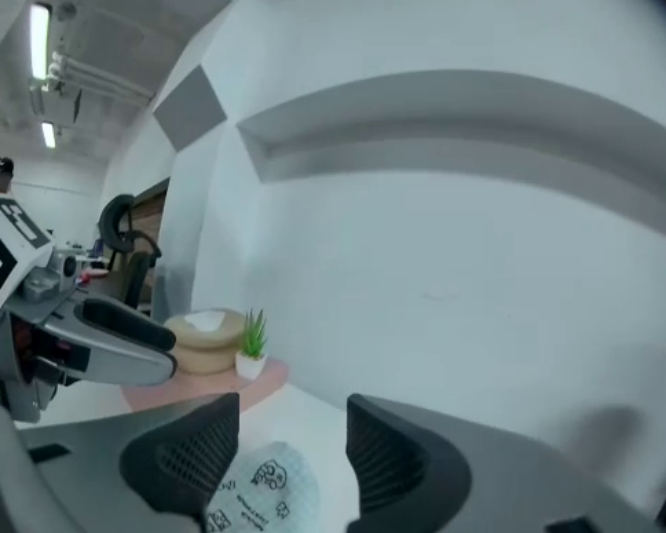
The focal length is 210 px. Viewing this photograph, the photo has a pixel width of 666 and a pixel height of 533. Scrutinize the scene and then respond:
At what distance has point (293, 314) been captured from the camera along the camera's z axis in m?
0.569

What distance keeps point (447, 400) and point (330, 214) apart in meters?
0.524

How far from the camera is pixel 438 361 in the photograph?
0.402 meters

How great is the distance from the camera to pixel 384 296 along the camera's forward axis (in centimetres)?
47.4

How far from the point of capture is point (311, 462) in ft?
0.810

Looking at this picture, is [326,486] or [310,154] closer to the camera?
[326,486]

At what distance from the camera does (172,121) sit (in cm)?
61.9

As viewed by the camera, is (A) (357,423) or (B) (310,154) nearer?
(A) (357,423)

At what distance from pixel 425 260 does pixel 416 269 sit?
0.027 m

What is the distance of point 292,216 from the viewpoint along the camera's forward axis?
61.3cm

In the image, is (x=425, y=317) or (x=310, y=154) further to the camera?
(x=310, y=154)

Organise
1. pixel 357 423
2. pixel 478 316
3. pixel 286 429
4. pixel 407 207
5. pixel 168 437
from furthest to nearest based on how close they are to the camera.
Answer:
pixel 407 207 > pixel 478 316 > pixel 286 429 > pixel 357 423 > pixel 168 437

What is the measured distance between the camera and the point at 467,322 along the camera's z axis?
0.393 meters

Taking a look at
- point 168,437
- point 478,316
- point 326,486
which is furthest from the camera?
point 478,316

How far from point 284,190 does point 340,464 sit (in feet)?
2.322

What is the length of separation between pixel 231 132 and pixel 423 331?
73.9 centimetres

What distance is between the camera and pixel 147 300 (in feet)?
2.814

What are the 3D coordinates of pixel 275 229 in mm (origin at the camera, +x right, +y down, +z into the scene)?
(-176, -119, 637)

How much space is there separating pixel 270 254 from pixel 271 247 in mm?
22

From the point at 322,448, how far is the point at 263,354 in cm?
21.1

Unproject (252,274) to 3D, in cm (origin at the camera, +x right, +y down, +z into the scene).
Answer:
(-26.6, 2.4, 65.7)

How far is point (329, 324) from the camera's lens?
520 millimetres

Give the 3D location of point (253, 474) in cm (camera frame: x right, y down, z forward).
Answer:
(-8.3, 24.0, 15.9)
